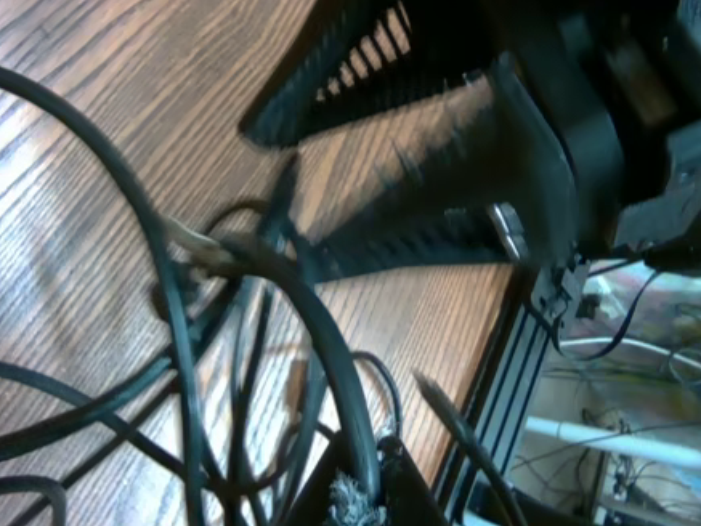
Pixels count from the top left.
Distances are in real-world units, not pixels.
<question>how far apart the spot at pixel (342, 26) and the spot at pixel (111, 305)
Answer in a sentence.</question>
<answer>The spot at pixel (111, 305) lies at a distance from the spot at pixel (342, 26) of about 0.172 m.</answer>
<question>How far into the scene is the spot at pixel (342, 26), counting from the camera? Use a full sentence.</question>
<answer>The camera's distance to the spot at pixel (342, 26) comes out to 0.137 m.</answer>
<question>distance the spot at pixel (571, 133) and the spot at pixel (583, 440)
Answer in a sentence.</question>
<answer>The direct distance between the spot at pixel (571, 133) and the spot at pixel (583, 440) works out to 1.603 m.</answer>
